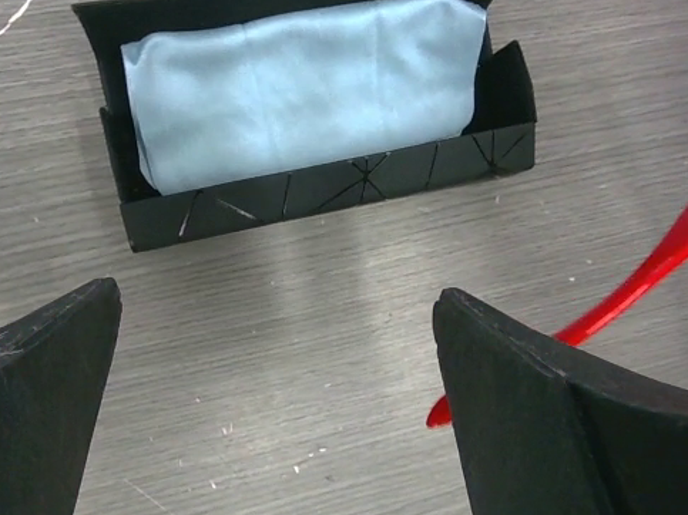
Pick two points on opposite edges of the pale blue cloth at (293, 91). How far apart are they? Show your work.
Real size ≈ 13.7 cm
Edge pixels: (134, 118), (477, 60)
Apparent size = sqrt((477 - 134)^2 + (118 - 60)^2) = 348 px
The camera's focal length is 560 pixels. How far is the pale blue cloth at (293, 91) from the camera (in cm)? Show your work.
Depth = focal length * real size / apparent size = 560 * 13.7 / 348 = 22.0 cm
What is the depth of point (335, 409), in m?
0.233
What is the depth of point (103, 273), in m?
0.220
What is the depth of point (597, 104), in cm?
25.4
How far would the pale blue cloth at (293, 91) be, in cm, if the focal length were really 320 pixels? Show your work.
Depth = focal length * real size / apparent size = 320 * 13.7 / 348 = 12.6 cm
